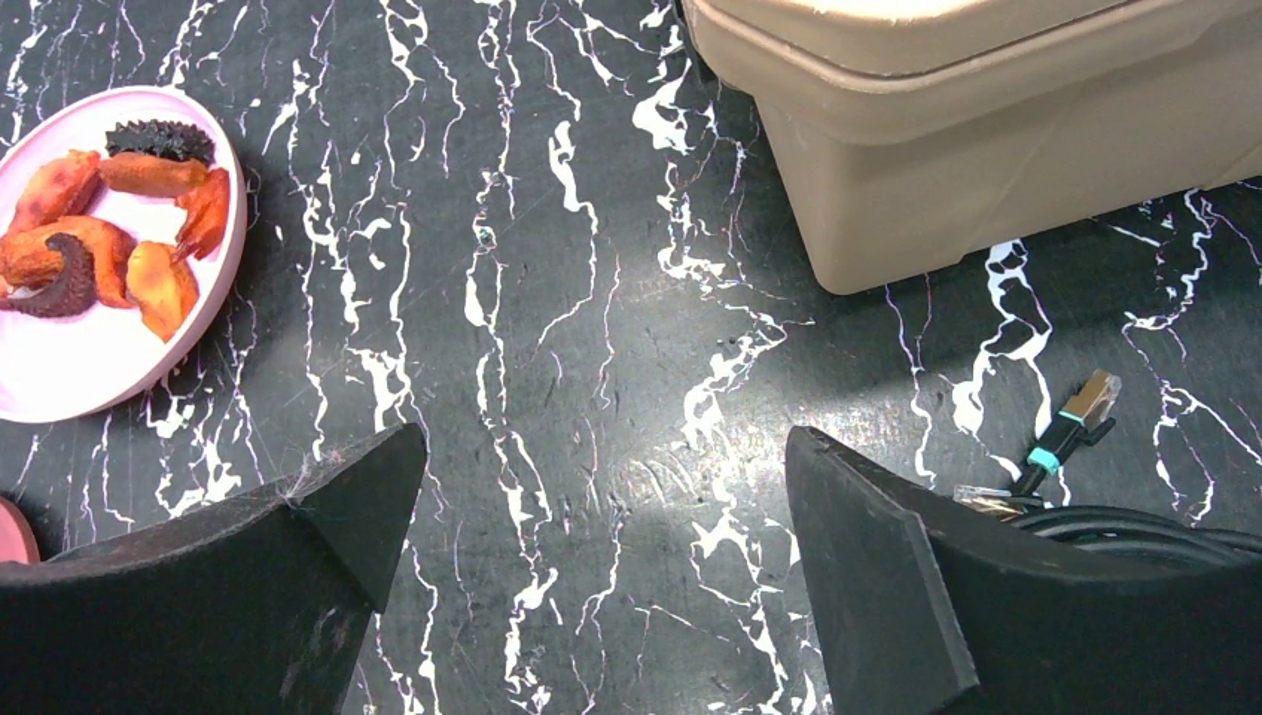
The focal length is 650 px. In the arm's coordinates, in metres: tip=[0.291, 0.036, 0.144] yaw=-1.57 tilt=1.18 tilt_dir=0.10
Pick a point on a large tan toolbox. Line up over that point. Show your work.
Large tan toolbox: at (1084, 125)
Going straight down, the gripper lands at: (689, 494)
Error right in the image ≈ 0.126 m
Error up in the image ≈ 0.082 m
Image right, in the arm's axes = (cos(yaw), sin(yaw)) = (cos(-1.57), sin(-1.57)) = (0.001, -1.000)
Image up, in the arm's axes = (-sin(yaw), cos(yaw)) = (1.000, 0.001)
Move = error right × image right + error up × image up = 0.126 × (0.001, -1.000) + 0.082 × (1.000, 0.001) = (0.082, -0.126) m
New position = tip + move = (0.291, 0.036) + (0.082, -0.126) = (0.373, -0.090) m
Distance to move = √(0.082² + (-0.126)²) = 0.150 m
Lined up before moving (within 0.02 m)? 0.150 ≥ 0.02, so no
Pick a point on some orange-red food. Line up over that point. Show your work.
Orange-red food: at (159, 276)
Going straight down, the gripper lands at: (689, 494)
Error right in the image ≈ -0.278 m
Error up in the image ≈ 0.122 m
Image right, in the arm's axes = (cos(yaw), sin(yaw)) = (cos(-1.57), sin(-1.57)) = (0.001, -1.000)
Image up, in the arm's axes = (-sin(yaw), cos(yaw)) = (1.000, 0.001)
Move = error right × image right + error up × image up = -0.278 × (0.001, -1.000) + 0.122 × (1.000, 0.001) = (0.122, 0.278) m
New position = tip + move = (0.291, 0.036) + (0.122, 0.278) = (0.413, 0.314) m
Distance to move = √(0.122² + 0.278²) = 0.304 m
Lined up before moving (within 0.02 m)? 0.304 ≥ 0.02, so no
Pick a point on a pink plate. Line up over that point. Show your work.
Pink plate: at (81, 361)
Going straight down, the gripper lands at: (689, 494)
Error right in the image ≈ -0.342 m
Error up in the image ≈ 0.084 m
Image right, in the arm's axes = (cos(yaw), sin(yaw)) = (cos(-1.57), sin(-1.57)) = (0.001, -1.000)
Image up, in the arm's axes = (-sin(yaw), cos(yaw)) = (1.000, 0.001)
Move = error right × image right + error up × image up = -0.342 × (0.001, -1.000) + 0.084 × (1.000, 0.001) = (0.084, 0.342) m
New position = tip + move = (0.291, 0.036) + (0.084, 0.342) = (0.375, 0.378) m
Distance to move = √(0.084² + 0.342²) = 0.352 m
Lined up before moving (within 0.02 m)? 0.352 ≥ 0.02, so no
